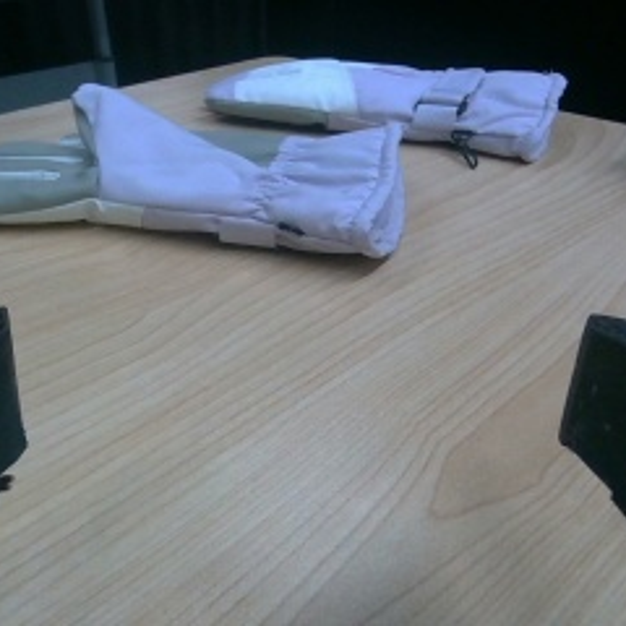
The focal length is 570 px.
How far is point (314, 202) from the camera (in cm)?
24.3
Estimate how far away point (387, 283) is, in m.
0.243
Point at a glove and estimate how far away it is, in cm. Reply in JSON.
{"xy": [478, 110], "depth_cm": 35.2}
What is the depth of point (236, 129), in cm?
42.6
